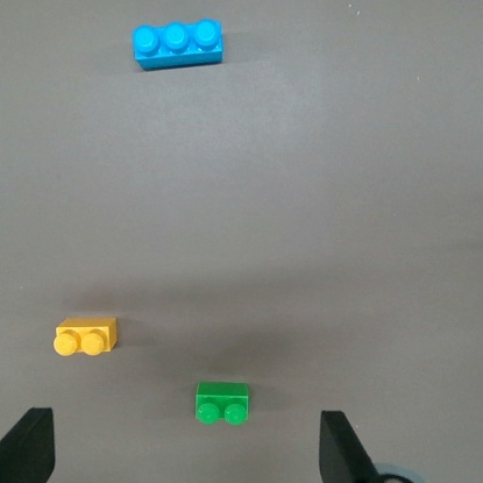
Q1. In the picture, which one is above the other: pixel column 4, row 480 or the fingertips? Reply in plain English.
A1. The fingertips appear above pixel column 4, row 480 in the picture.

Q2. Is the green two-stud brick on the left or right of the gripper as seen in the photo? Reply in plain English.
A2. From what I can see, right.

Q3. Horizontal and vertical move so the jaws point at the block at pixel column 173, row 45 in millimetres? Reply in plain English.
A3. 36mm to the left and 247mm up.

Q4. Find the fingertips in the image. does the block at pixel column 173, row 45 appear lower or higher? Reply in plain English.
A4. The block at pixel column 173, row 45 is higher in the image.

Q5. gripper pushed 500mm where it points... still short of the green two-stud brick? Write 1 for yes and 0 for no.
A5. 0

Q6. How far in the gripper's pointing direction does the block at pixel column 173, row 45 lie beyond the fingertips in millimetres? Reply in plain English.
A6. Looks like 328mm.

